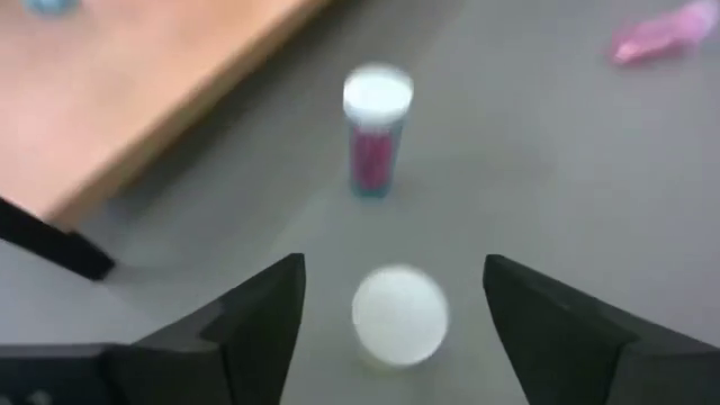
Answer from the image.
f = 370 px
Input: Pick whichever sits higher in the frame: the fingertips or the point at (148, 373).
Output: The fingertips.
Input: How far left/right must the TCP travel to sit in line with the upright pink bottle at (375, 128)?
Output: 0.2 inches to the left.
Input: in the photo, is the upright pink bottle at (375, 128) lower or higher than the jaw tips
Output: Higher.
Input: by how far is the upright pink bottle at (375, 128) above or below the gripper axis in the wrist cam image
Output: 1.3 inches up.
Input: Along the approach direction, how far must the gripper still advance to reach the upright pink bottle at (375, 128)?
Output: 2.1 inches.
